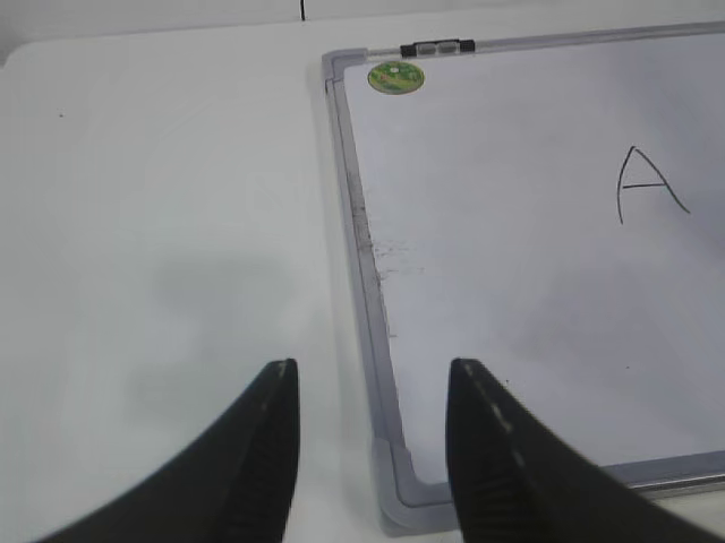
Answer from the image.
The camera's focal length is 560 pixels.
In this image, the depth of point (332, 186) is roughly 456 millimetres.
The white table seen at (171, 226) appears at a camera distance of 431 millimetres.
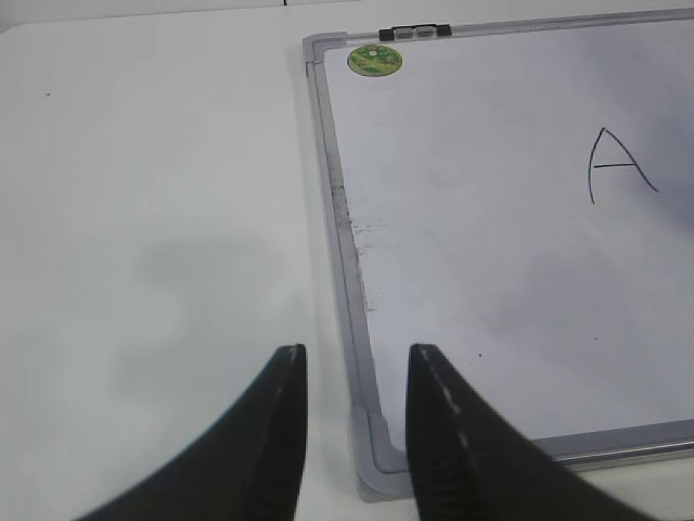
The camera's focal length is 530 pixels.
In this image, the depth of the worktop seen at (153, 217) is roughly 415 millimetres.
Point (479, 330) appears at a camera distance of 346 millimetres.
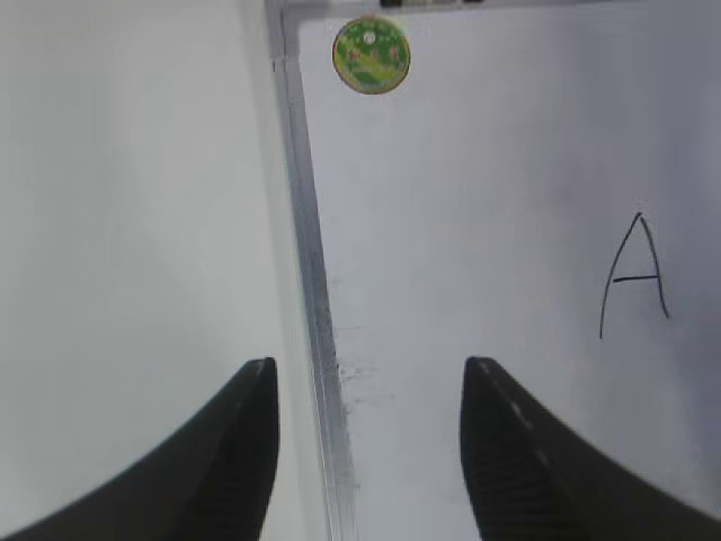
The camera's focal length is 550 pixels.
In this image, the depth of the sticker seen at (372, 52) is roughly 384 millimetres.
Point (554, 77) appears at a camera distance of 400 millimetres.
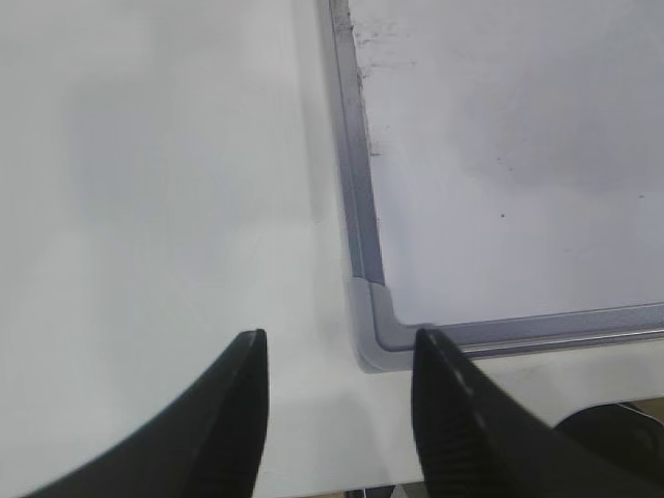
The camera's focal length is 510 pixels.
In this image, the depth of the blackboard seen at (368, 323) is roughly 259 millimetres.
Point (236, 189) appears at a camera distance of 279 millimetres.
